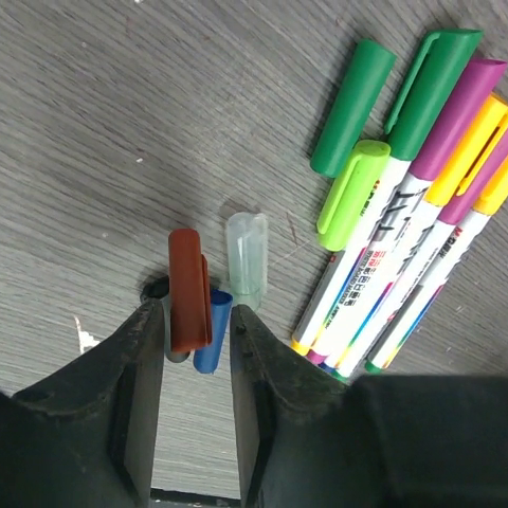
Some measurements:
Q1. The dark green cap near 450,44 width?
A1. Approximately 1.4cm.

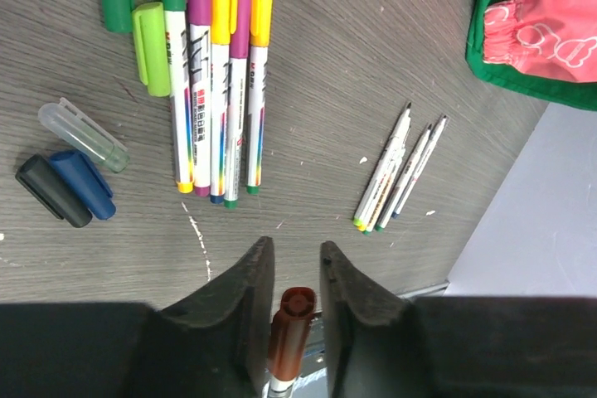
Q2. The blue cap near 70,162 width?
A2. Approximately 1.5cm.

